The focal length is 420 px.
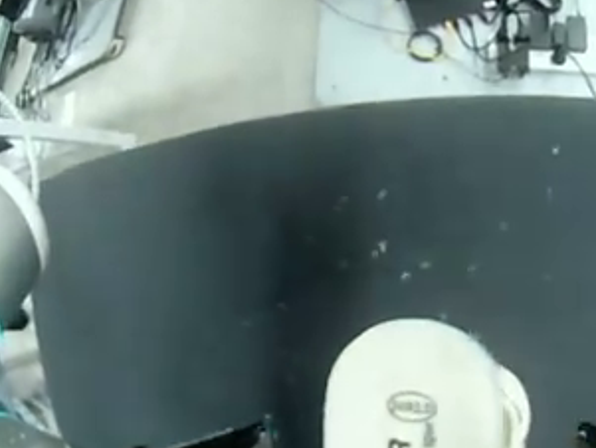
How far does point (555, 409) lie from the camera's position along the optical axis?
9.16 inches

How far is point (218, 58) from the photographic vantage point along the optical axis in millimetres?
1303

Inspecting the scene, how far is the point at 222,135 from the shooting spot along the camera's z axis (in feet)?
1.187

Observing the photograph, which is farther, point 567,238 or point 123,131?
point 123,131

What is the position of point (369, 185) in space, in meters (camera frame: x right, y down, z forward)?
(0.050, -0.028, 0.297)

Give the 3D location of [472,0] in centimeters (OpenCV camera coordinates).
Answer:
(36.4, -54.7, 83.5)

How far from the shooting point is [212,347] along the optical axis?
36.9cm

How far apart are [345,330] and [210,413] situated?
0.176 metres

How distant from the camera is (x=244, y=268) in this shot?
0.349 metres

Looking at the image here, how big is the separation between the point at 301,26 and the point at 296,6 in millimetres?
84

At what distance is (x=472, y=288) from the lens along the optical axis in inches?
10.34

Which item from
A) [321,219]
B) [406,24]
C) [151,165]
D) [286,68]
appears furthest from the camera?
[286,68]

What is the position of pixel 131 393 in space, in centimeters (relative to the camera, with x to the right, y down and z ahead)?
(-20.6, 18.2, 43.6)

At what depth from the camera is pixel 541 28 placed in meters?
0.754

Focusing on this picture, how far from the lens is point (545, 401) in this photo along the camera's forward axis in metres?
0.236

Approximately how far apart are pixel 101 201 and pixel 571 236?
46.1 cm

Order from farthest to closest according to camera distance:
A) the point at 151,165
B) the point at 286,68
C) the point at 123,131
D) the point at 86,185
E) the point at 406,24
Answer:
the point at 123,131 > the point at 286,68 > the point at 406,24 > the point at 86,185 > the point at 151,165

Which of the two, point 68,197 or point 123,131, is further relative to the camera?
point 123,131

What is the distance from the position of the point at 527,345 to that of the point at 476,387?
158mm

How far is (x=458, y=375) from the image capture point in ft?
0.407

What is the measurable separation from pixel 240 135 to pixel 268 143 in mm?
30

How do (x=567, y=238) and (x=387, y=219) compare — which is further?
(x=387, y=219)

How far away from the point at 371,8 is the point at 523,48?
1.315 ft
